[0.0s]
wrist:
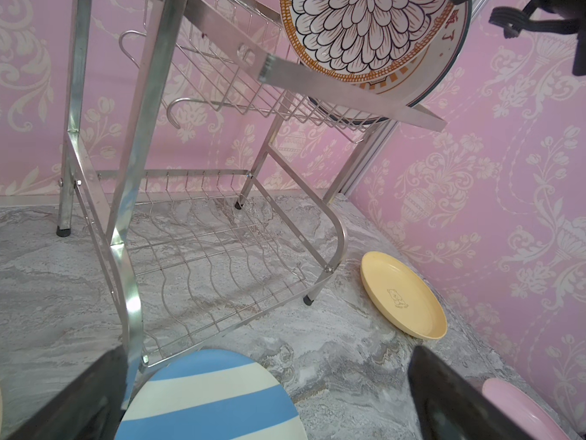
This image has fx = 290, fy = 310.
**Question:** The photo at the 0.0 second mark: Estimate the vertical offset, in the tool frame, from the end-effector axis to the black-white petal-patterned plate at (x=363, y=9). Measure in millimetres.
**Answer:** up 116

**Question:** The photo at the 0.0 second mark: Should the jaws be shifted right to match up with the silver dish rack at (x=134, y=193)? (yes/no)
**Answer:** No

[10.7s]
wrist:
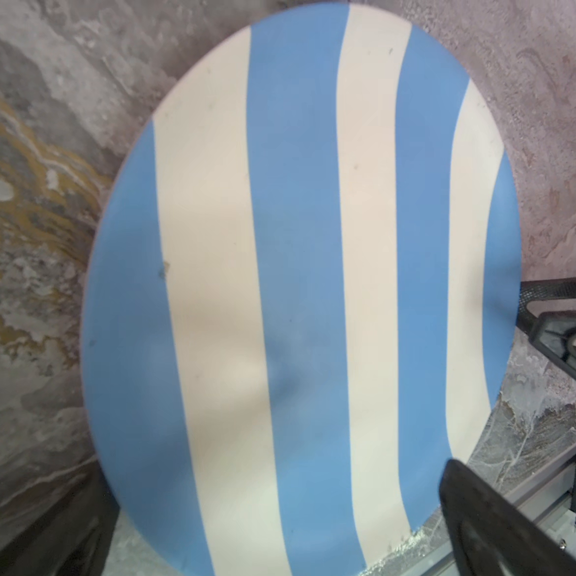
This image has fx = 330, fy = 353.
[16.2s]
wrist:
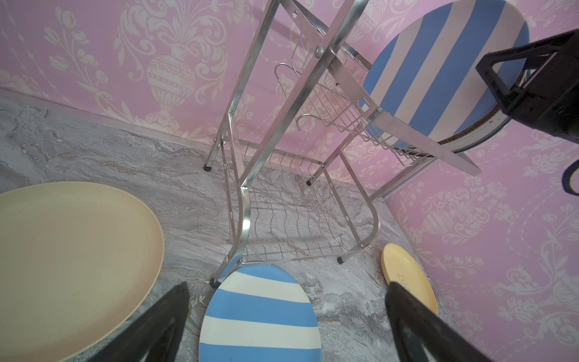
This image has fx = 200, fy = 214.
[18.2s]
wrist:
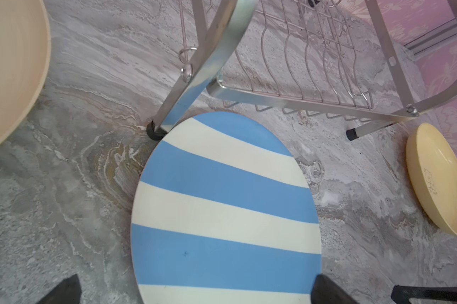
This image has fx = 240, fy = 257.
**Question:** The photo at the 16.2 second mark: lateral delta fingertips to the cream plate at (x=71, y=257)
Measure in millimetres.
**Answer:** left 264

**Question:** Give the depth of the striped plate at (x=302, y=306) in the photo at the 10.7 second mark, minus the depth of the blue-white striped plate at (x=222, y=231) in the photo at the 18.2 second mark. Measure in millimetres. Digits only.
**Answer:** -96

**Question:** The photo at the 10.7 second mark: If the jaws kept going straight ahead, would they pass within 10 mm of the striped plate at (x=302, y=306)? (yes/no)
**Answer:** No

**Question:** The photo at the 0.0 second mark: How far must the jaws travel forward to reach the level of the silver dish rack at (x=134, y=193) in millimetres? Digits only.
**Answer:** 131

